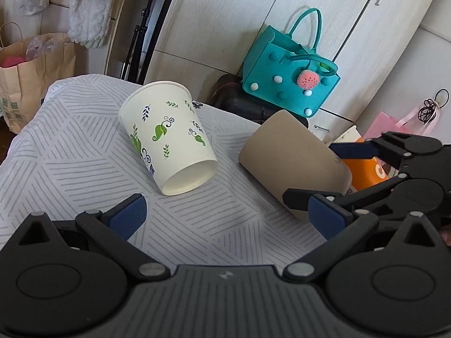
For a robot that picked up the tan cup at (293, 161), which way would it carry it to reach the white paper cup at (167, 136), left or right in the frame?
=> left
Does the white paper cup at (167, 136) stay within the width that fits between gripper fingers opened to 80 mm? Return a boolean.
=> True
